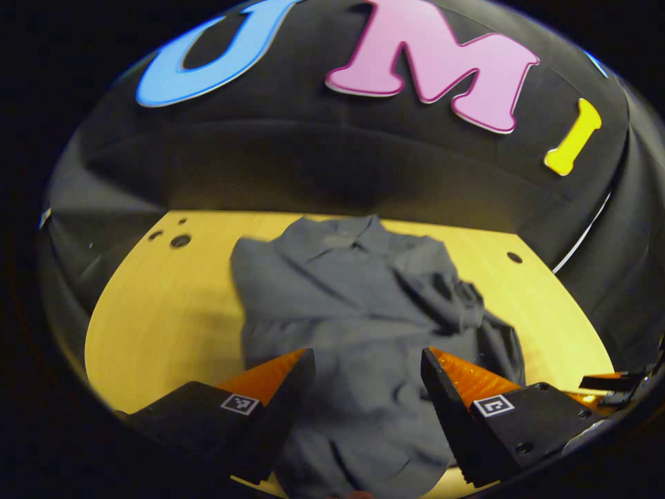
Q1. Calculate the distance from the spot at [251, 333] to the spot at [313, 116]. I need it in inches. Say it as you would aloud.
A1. fifteen inches

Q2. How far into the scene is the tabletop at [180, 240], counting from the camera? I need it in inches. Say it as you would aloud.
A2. seventeen inches

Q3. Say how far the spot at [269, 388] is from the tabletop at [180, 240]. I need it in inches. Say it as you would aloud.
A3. nineteen inches

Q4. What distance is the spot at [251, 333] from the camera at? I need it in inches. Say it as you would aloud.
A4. ten inches

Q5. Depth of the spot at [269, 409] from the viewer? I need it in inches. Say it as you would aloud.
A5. three inches

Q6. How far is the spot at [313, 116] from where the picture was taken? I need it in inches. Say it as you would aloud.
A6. twelve inches

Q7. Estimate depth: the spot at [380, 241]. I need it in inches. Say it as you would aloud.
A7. seventeen inches

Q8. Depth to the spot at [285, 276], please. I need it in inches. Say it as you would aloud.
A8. twelve inches

